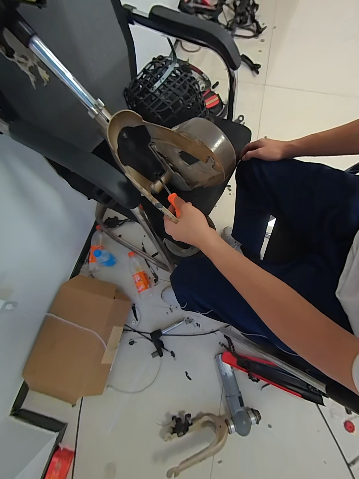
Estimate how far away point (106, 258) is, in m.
0.813
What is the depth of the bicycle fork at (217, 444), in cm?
64.9
